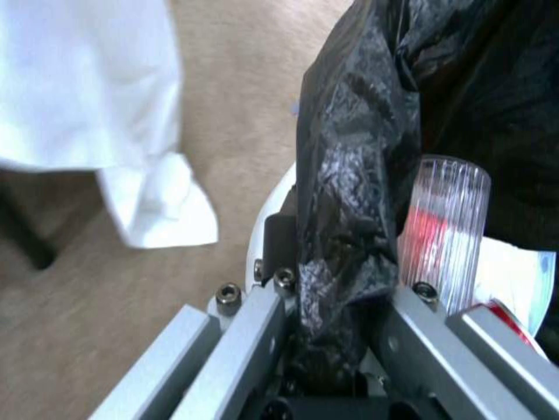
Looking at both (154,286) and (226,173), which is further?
(226,173)

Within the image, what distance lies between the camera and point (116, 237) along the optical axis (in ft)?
1.348

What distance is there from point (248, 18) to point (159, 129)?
400 mm

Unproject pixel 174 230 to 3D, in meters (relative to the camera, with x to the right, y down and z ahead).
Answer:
(-0.159, 0.023, 0.432)

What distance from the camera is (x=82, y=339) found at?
0.358 metres

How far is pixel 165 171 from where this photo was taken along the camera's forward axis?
393mm

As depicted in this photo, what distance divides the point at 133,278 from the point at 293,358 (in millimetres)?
376

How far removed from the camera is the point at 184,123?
20.12 inches

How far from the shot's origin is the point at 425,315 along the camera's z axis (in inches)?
3.37

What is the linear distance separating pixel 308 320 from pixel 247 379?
24 millimetres

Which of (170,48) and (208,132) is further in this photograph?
(208,132)

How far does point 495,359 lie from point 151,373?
0.093 m

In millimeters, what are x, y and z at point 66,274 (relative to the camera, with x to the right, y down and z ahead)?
(-282, 65, 374)

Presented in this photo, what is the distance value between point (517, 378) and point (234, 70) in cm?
59.4

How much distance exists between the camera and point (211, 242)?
45.7cm

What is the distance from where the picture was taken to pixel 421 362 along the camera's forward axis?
0.260 feet

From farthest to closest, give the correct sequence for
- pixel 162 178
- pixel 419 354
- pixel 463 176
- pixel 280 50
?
pixel 280 50 → pixel 162 178 → pixel 463 176 → pixel 419 354

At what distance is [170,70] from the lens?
13.84 inches

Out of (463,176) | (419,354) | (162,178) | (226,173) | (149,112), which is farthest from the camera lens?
(226,173)

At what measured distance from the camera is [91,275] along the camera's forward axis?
384mm

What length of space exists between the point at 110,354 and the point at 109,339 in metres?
0.014

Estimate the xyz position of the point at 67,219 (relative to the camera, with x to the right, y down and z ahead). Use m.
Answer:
(-0.295, 0.010, 0.394)

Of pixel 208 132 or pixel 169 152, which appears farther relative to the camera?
pixel 208 132
